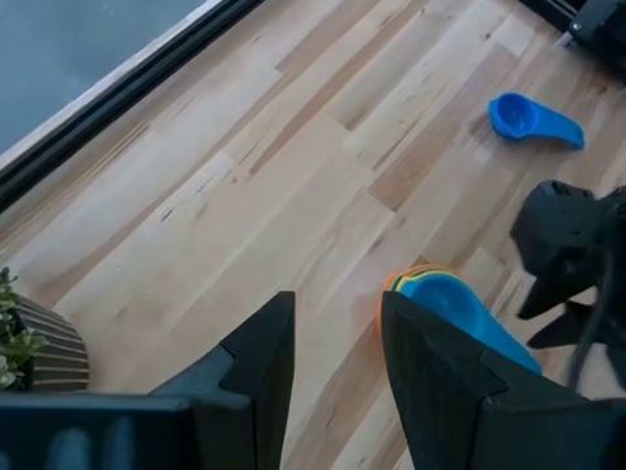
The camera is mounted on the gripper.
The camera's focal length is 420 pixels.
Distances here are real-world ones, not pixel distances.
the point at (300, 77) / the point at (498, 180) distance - 25 centimetres
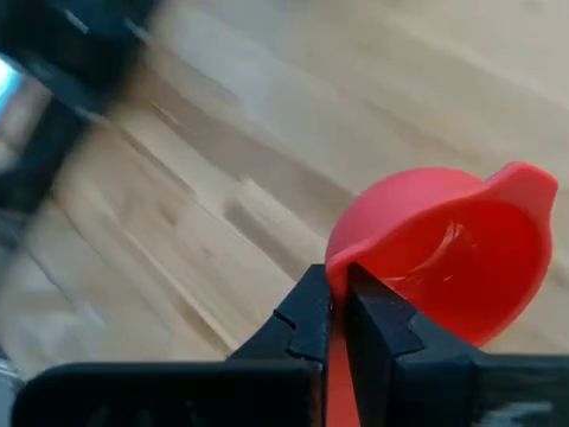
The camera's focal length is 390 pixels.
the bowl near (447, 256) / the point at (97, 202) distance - 42 centimetres
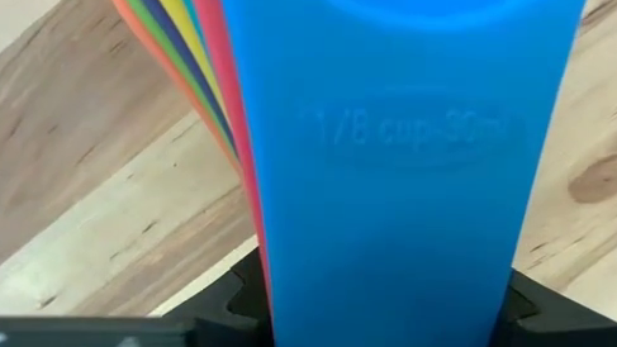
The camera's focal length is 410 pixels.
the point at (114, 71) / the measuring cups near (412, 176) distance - 10 centimetres
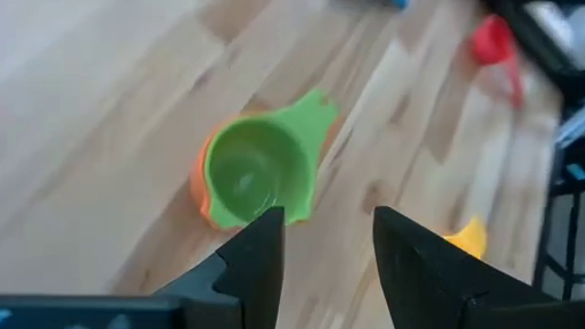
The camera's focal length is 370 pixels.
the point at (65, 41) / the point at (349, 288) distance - 30 centimetres
